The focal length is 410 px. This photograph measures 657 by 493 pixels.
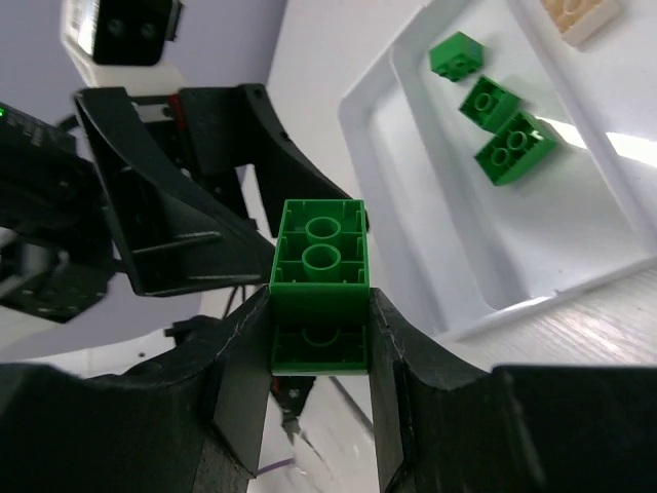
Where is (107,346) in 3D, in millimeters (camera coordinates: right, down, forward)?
(-266, 119, 464)

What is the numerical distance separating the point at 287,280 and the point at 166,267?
9.6cm

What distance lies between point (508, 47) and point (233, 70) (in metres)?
0.492

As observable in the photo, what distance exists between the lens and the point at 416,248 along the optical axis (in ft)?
1.275

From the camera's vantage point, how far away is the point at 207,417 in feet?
0.223

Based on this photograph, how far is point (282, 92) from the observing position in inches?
24.80

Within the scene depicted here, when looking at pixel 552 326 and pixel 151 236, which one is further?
pixel 552 326

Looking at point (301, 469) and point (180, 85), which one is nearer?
point (180, 85)

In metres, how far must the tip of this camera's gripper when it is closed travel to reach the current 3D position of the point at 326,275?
0.019

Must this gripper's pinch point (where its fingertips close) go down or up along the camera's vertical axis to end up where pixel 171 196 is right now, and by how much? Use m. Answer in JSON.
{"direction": "up", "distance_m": 0.040}

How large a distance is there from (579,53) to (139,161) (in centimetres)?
29.1

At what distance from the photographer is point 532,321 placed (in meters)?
0.298

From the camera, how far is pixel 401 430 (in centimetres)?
6.4

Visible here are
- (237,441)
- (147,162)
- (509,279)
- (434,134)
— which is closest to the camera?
(237,441)

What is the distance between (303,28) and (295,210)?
0.528 m

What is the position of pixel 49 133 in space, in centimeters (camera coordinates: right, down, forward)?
(-16.9, -6.6, 23.5)

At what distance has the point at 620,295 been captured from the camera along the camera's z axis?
0.254m

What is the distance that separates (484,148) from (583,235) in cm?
9.5

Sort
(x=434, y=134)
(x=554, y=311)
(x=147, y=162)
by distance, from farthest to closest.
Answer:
(x=434, y=134) > (x=554, y=311) > (x=147, y=162)

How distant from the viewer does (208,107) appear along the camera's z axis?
0.239m

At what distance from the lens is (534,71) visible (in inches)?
11.88

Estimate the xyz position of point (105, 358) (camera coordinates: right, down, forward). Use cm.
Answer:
(-26.0, 12.9, 44.9)

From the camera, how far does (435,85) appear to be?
14.91 inches

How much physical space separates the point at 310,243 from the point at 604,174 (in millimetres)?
217

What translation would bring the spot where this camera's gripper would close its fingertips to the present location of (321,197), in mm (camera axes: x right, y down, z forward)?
(-3, -46, 88)

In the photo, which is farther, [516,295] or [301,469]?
[301,469]

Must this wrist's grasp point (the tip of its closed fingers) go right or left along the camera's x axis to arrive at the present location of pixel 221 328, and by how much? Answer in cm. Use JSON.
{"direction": "left", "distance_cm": 2.3}
